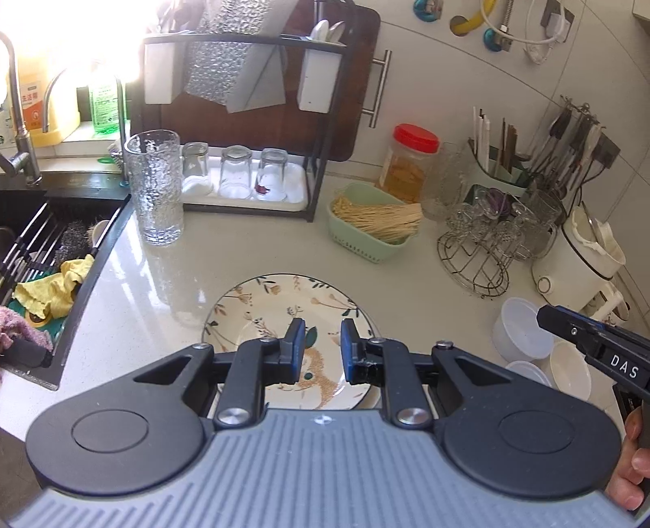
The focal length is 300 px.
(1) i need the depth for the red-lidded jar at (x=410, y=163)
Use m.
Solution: 0.541m
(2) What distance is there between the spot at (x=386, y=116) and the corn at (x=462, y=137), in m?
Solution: I don't see any corn in this image.
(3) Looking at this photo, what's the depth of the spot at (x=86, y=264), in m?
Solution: 0.368m
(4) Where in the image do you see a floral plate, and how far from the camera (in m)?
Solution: (x=284, y=309), 0.359m
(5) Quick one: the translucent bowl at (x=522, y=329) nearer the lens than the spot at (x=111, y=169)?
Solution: yes
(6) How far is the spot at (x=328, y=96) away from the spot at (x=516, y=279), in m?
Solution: 0.508m
